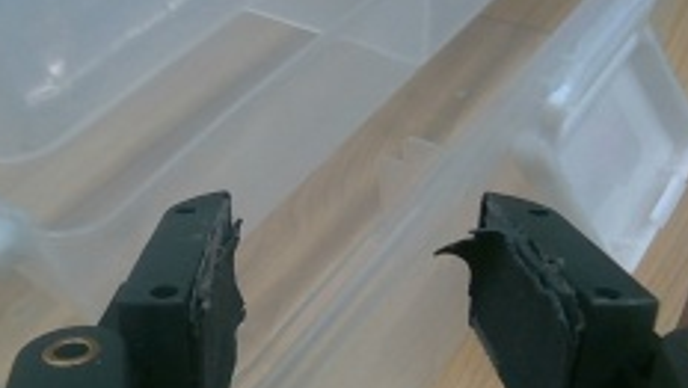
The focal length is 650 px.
How far do you reckon point (x=550, y=324) is from point (x=446, y=78) (mm)? Roughly is fine. Answer in a sentence. The distance is about 270 mm.
Which is nearest the camera out of point (x=665, y=208) and point (x=606, y=291)? Answer in a sentence. Point (x=606, y=291) is nearer the lens.
How much more depth does point (x=481, y=69) have than point (x=324, y=268) (mm)? Roughly is fine. Tell me briefly. Estimated 88 mm.
From this vantage point, how far off is point (x=550, y=324) (mm)? Roughly is fine. Answer in a sentence. That's 80 mm.
How far is point (x=665, y=208) from point (x=683, y=365) (mm)? Roughly is fine. Answer in a sentence. I get 131 mm.
